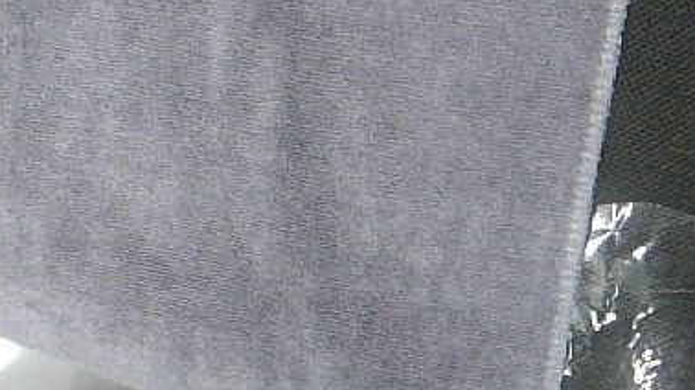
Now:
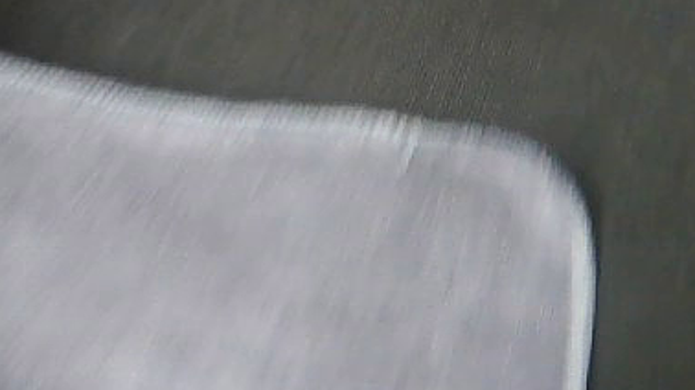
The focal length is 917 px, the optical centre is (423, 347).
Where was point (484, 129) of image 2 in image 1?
out of view
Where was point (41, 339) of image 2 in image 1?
out of view
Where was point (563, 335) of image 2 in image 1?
out of view
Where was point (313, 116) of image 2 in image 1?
out of view
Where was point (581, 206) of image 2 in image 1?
out of view
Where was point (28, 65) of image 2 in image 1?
out of view
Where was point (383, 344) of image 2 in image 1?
out of view
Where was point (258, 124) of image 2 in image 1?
out of view
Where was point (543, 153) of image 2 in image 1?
out of view
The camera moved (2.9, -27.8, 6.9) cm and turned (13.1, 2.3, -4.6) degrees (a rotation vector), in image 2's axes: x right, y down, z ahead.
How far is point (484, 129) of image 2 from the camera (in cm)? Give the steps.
Same point in image 1: out of view, so can't triangulate
Estimated depth ≈ 23.4 cm
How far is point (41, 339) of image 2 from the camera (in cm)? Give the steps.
Same point in image 1: out of view, so can't triangulate
Estimated depth ≈ 24.8 cm
